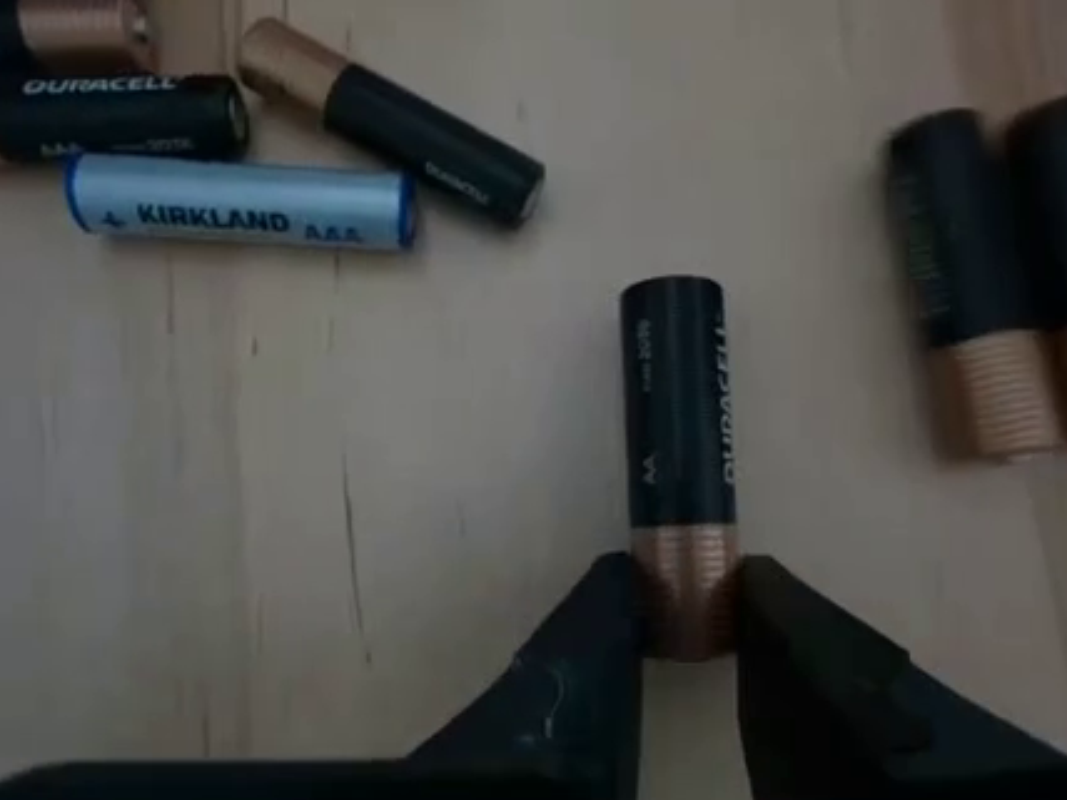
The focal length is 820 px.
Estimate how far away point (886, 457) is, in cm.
10.6
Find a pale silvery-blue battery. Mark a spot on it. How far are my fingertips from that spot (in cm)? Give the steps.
Where the fingertips would meet: pixel (675, 593), depth ~ 10.9 cm
Pale silvery-blue battery: pixel (138, 198), depth ~ 9.5 cm
Forward = object depth - fingertip depth = 9.5 - 10.9 = -1.4 cm
Right of the fingertips ~ -6.4 cm
Down from the fingertips ~ -4.9 cm
Straight-line distance = sqrt(forward**2 + right**2 + down**2) = sqrt((-1.4)**2 + (-6.4)**2 + (-4.9)**2) = 8.2 cm
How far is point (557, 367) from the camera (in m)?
0.101
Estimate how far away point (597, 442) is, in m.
0.100
